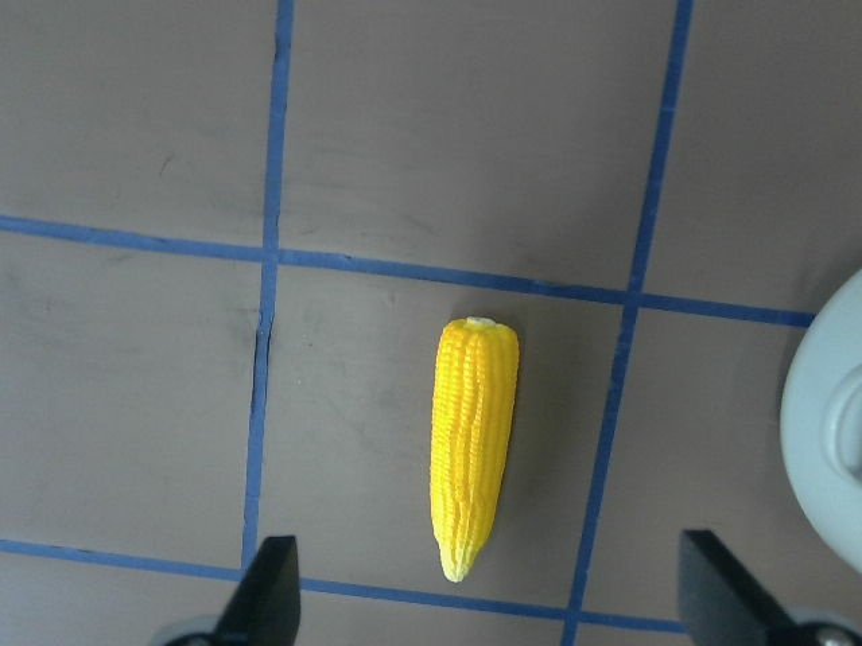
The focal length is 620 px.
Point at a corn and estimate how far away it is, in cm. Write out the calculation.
Position in the image: (477, 353)
Edges: (431, 446), (505, 453)
Span in the image = sqrt((505 - 431)^2 + (453 - 446)^2) = 74 px
Real span: about 4.7 cm
Depth = focal length * real span / span in the image = 620 * 4.7 / 74 = 39.4 cm
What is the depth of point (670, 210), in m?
0.401
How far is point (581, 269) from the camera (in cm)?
40.9
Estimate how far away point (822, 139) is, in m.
0.391
